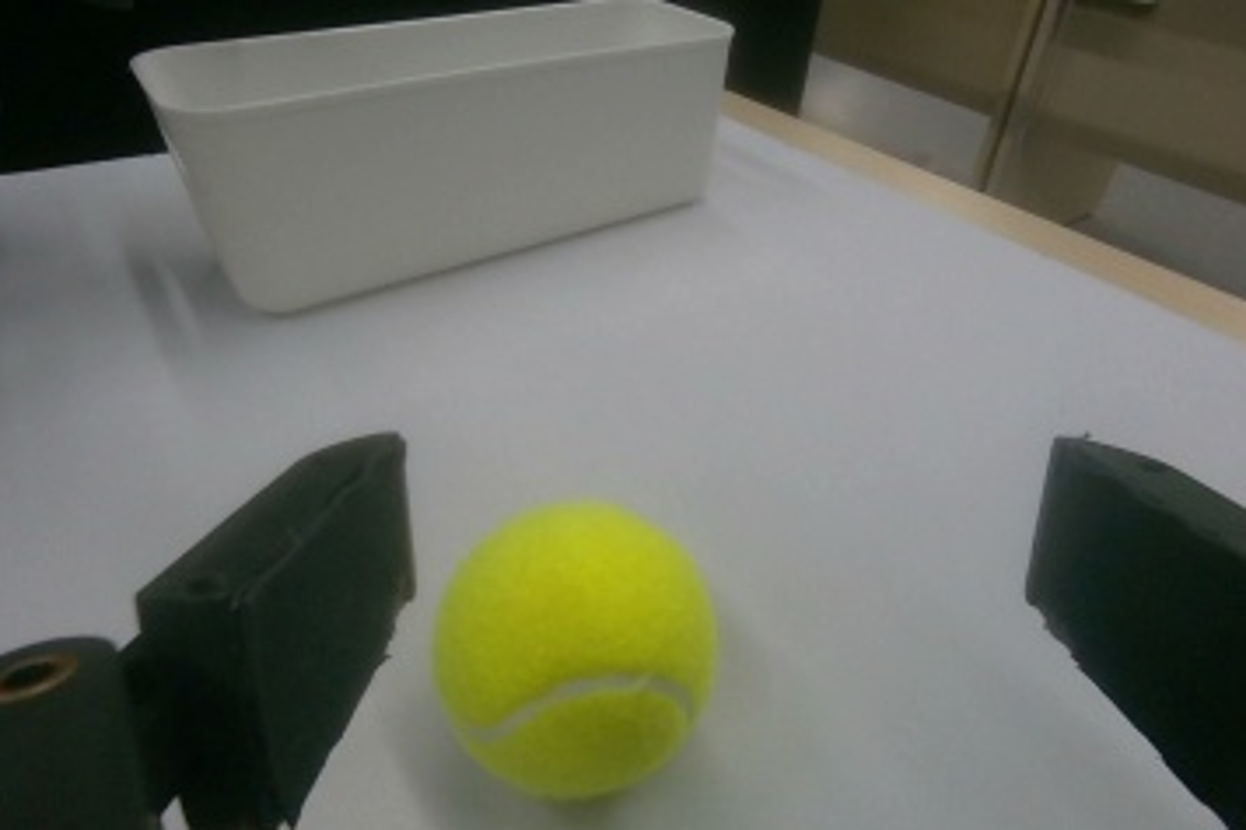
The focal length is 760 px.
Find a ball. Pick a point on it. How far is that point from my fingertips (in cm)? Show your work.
Where the fingertips would meet: at (709, 464), depth ≈ 11.2 cm
Ball: at (575, 628), depth ≈ 15.0 cm
Ahead = object depth − fingertip depth = 15.0 − 11.2 = 3.8 cm
Right of the fingertips ≈ -2.3 cm
Down from the fingertips ≈ 3.5 cm
Straight-line distance = √(ahead² + right² + down²) = √(3.8² + (-2.3)² + 3.5²) = 5.7 cm
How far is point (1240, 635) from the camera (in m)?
0.067
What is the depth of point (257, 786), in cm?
6.0
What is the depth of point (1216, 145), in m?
1.388
